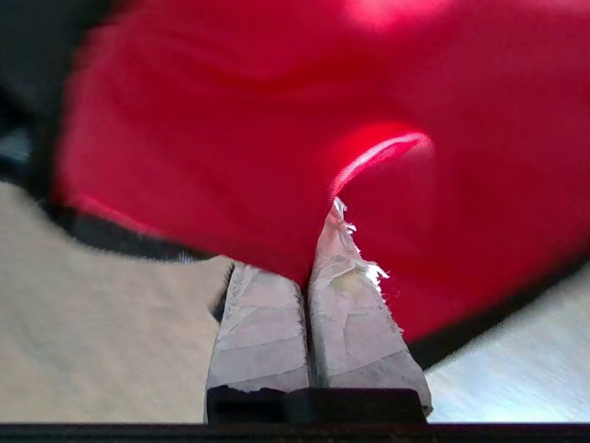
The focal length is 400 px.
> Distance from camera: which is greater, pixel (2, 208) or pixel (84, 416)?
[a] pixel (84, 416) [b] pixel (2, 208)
a
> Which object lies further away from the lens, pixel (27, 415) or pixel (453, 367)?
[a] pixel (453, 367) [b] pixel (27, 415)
b
